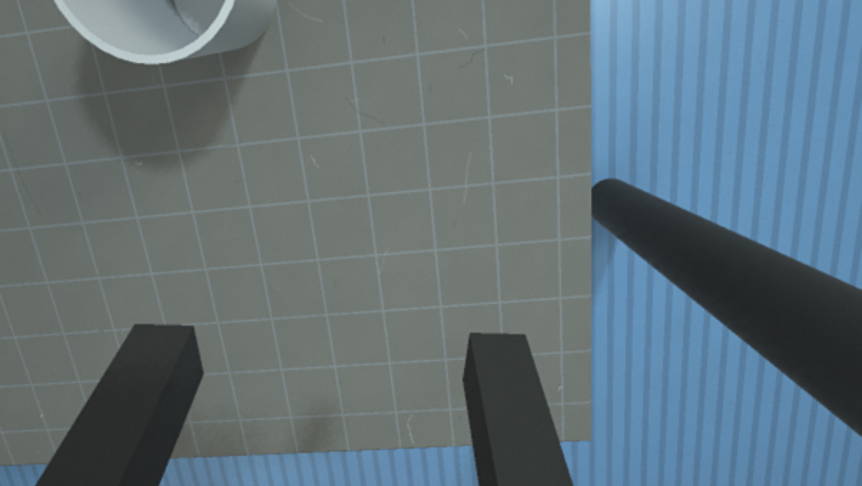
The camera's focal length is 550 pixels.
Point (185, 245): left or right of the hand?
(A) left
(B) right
A
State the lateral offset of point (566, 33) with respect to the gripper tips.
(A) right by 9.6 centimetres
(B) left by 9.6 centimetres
A
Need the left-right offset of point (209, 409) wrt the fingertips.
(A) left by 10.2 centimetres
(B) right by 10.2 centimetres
A
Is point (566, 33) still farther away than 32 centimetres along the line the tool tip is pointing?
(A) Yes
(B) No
B
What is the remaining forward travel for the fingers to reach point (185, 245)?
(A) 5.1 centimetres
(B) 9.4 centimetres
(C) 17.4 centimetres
C
